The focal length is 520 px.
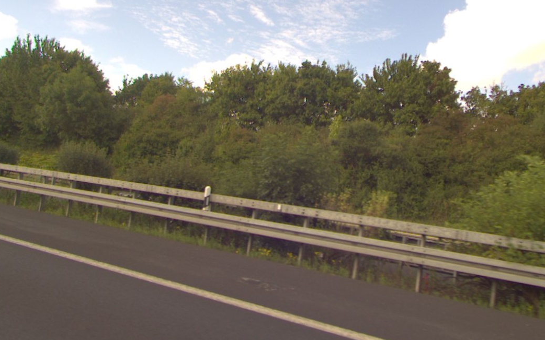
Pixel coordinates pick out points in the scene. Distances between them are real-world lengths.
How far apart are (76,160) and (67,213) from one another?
202 centimetres

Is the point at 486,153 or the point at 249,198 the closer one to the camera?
the point at 249,198

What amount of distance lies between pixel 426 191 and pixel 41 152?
41.1m

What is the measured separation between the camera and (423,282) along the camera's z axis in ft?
32.5

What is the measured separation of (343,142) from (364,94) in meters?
10.1

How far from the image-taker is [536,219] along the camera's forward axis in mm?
8651

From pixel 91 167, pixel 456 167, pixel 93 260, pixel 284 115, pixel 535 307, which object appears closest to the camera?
pixel 93 260

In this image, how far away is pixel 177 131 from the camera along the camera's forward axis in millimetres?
44940

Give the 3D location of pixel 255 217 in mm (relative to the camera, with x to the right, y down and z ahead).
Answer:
(-380, 1043, 11890)

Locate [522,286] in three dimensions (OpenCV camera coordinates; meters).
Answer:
(4.68, 2.11, 9.37)

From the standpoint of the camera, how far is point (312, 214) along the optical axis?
10891 mm

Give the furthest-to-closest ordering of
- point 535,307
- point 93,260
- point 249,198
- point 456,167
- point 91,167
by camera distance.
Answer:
point 456,167, point 91,167, point 249,198, point 535,307, point 93,260

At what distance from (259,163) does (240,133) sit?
27.2m

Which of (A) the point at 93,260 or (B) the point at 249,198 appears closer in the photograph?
(A) the point at 93,260

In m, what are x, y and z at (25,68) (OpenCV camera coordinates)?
(-27.12, -10.75, 58.72)

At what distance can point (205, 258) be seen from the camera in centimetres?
980

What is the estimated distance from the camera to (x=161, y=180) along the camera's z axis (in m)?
14.4

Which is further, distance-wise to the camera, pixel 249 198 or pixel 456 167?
pixel 456 167

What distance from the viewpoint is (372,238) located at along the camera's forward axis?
10472 mm

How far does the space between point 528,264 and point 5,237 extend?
9.17 metres

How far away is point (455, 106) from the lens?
38.8 m

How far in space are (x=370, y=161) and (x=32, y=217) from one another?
954 inches

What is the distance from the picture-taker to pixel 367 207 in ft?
37.5
